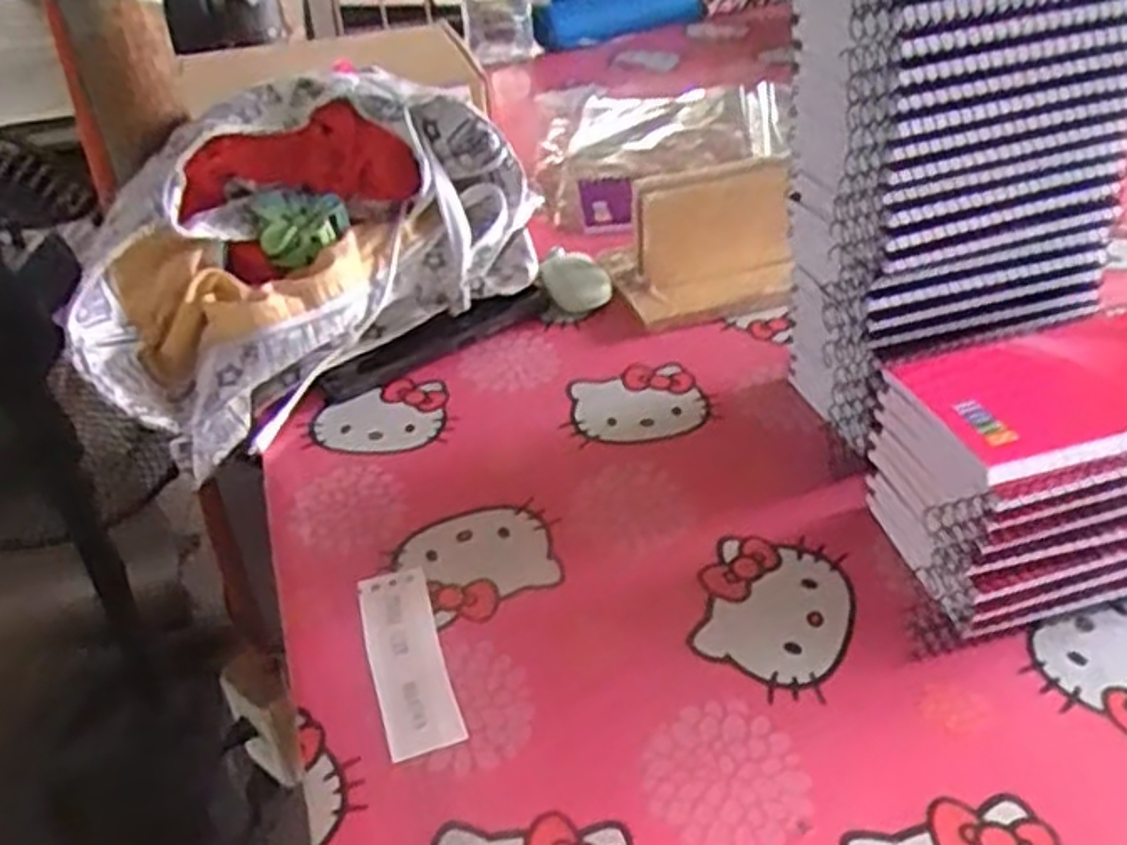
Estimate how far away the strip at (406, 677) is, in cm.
45.5
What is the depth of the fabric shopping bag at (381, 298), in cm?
63.4
